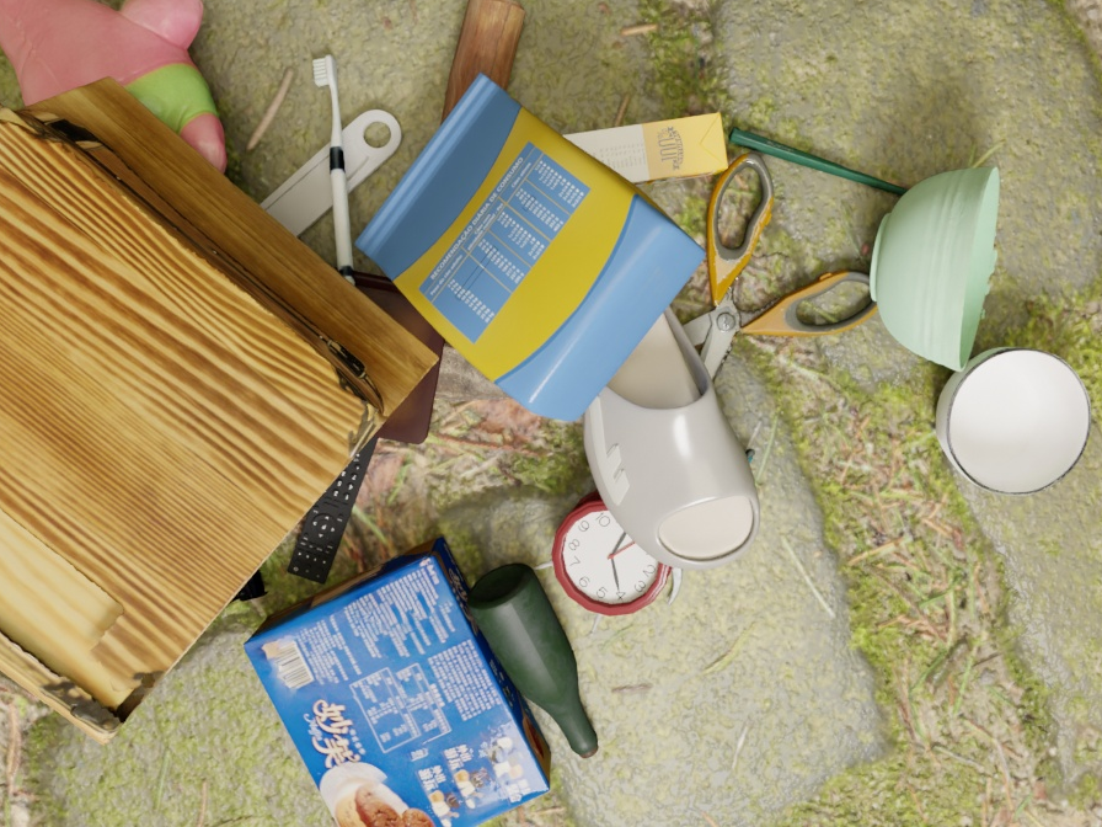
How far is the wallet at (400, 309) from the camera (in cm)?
81.9
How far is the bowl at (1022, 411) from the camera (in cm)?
88.4
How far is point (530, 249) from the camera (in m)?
0.72
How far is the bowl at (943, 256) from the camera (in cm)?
83.6
